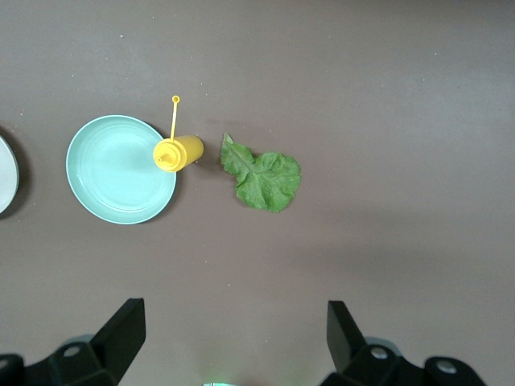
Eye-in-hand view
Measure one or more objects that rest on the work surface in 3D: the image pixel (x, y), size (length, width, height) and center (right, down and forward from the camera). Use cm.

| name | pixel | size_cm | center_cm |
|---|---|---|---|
| green lettuce leaf | [269, 181] | [15.4, 10.7, 2.0] | [-0.1, -3.0, 57.4] |

